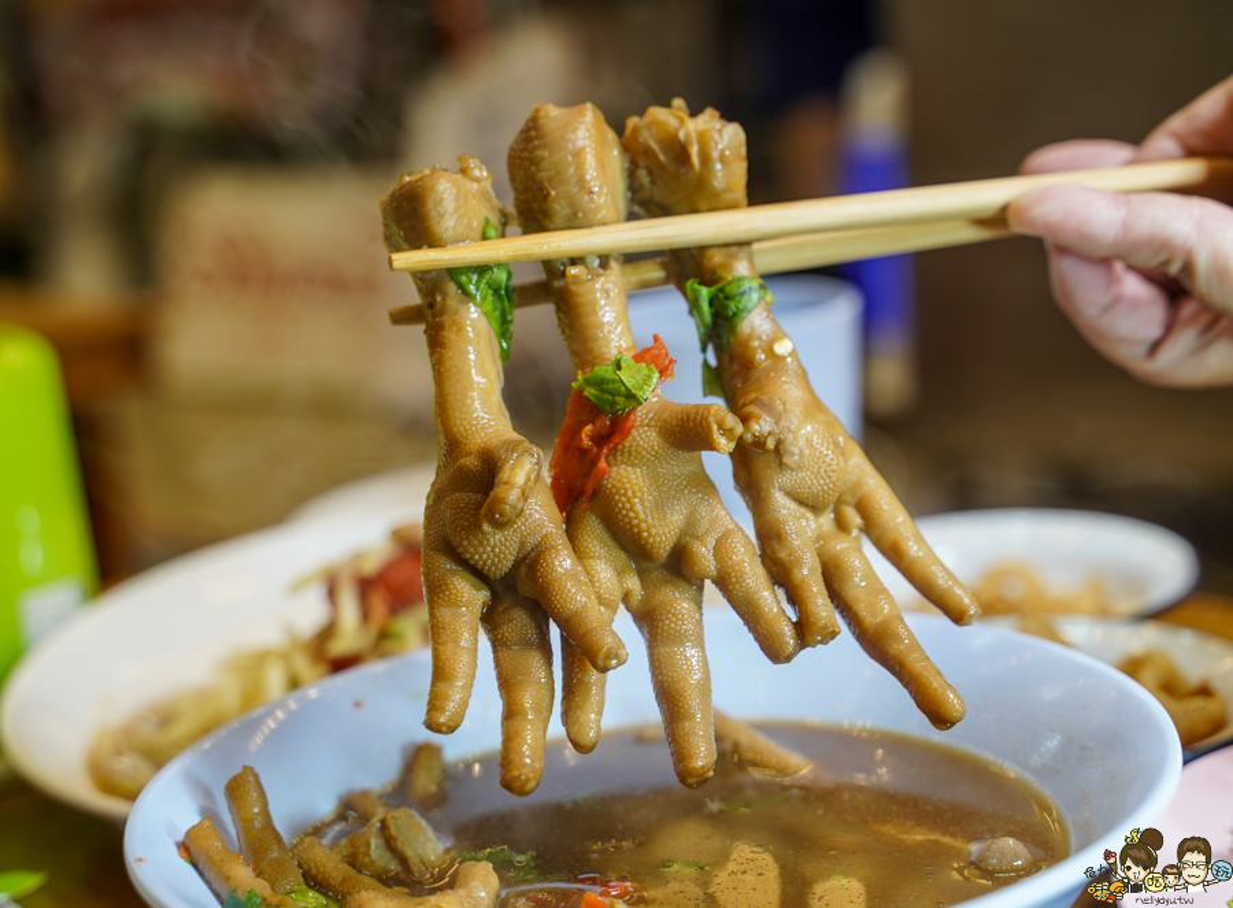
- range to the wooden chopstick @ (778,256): 35.4 centimetres
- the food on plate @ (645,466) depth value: 29.4 centimetres
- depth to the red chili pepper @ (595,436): 29.8 centimetres
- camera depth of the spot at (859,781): 33.9 centimetres
